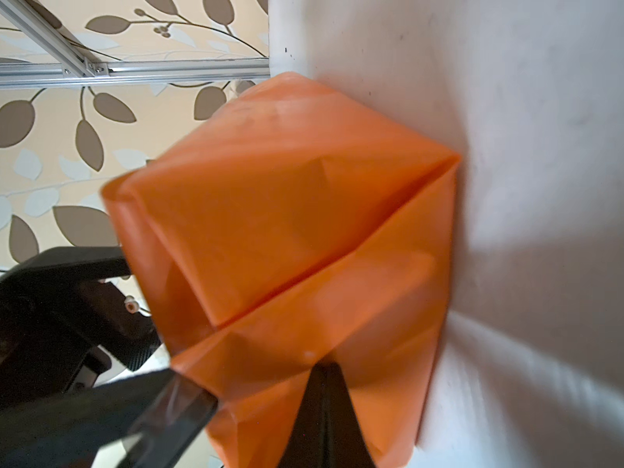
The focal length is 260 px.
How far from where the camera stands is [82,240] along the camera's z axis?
2.129ft

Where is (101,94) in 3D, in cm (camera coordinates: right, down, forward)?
(-50.4, -31.5, 65.2)

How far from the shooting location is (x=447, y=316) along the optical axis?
0.282 feet

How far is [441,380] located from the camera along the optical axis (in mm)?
96

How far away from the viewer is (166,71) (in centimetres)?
65.1

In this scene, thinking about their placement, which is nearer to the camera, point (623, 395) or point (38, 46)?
point (623, 395)

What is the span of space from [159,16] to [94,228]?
462mm

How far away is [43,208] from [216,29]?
550 millimetres

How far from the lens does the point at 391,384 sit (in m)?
0.098

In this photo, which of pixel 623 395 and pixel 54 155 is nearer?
pixel 623 395

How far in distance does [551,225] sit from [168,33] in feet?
2.398

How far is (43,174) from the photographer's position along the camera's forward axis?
25.05 inches

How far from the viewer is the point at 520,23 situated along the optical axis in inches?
1.75

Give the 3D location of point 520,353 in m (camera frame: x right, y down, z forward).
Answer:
(0.050, 0.027, 0.060)

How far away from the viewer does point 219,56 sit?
25.45 inches

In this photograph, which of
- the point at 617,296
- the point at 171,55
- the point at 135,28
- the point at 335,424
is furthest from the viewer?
the point at 171,55

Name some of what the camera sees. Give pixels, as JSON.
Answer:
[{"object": "paper", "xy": [288, 203]}]

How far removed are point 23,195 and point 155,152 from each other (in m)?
0.288
